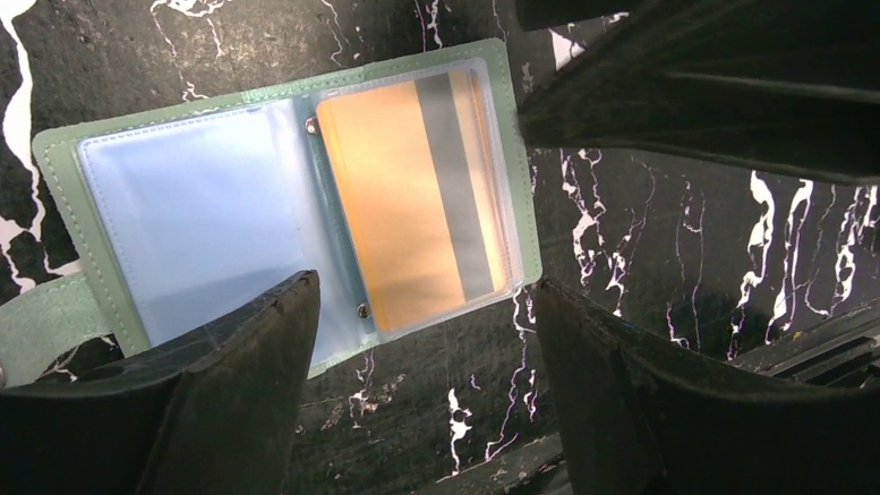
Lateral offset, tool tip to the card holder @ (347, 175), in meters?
0.027 m to the left

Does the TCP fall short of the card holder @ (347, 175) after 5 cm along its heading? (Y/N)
N

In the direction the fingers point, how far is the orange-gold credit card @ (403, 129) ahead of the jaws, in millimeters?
approximately 53 mm

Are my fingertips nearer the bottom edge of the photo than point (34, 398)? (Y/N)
N

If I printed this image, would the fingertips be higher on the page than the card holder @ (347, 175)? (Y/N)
N

